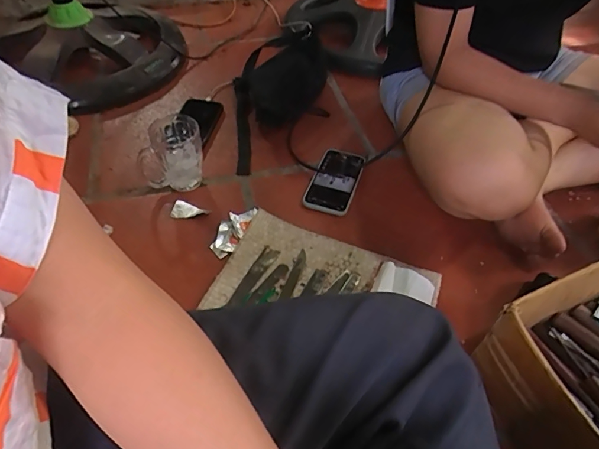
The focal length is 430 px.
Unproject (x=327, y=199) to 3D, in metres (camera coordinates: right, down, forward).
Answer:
(0.048, -0.042, 0.724)

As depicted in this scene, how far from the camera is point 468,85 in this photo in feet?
2.201

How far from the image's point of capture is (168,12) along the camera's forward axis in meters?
1.162

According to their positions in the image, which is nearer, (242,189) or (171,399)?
(171,399)

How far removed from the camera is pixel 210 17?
1150mm

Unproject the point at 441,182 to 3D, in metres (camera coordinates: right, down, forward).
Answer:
(0.188, -0.055, 0.561)

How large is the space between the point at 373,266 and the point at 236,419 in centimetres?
43.6

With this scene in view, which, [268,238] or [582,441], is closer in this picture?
[582,441]

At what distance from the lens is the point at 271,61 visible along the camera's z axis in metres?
0.921

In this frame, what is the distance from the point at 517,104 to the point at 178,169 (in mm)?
524

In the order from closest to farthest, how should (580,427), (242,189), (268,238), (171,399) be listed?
1. (171,399)
2. (580,427)
3. (268,238)
4. (242,189)

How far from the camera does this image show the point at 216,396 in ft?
0.762

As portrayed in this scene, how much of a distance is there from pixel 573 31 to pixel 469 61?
697 millimetres

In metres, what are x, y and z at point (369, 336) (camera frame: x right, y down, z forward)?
(0.057, 0.092, 0.349)

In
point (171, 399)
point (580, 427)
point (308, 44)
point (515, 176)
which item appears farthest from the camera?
point (308, 44)

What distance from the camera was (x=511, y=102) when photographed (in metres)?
0.612

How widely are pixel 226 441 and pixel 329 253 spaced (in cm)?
44.9

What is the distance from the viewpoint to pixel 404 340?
349 millimetres

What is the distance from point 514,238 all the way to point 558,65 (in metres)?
0.356

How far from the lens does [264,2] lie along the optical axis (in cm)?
115.8

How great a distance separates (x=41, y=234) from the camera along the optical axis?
0.212 m

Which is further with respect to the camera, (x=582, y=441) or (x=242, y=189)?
(x=242, y=189)

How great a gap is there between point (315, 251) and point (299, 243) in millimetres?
29
